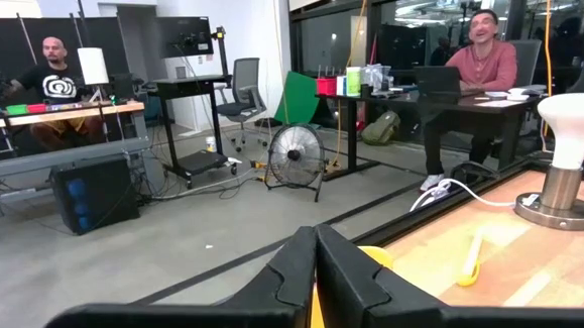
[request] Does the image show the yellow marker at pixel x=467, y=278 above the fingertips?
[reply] No.
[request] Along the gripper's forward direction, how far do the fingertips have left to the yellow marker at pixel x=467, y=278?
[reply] Around 8.3 in forward.
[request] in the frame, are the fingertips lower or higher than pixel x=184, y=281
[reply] The fingertips are higher in the frame.
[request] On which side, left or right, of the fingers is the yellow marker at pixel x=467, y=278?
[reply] Hmm, right.
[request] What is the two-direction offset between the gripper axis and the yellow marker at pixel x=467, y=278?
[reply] Move the gripper 7.6 in right and 6.6 in down.
